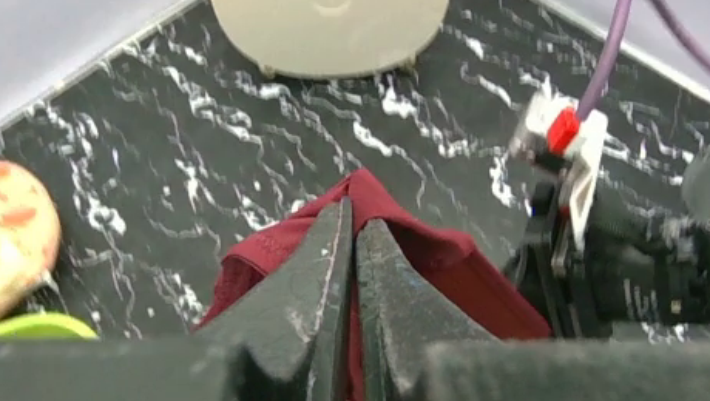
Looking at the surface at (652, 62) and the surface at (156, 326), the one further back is the surface at (652, 62).
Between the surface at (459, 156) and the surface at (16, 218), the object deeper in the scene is the surface at (459, 156).
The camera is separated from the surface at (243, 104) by seventy-two centimetres.
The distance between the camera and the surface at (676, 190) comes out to sixty-five centimetres.
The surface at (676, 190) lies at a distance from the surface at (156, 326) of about fifty-one centimetres.
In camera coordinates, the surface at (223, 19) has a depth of sixty-three centimetres.
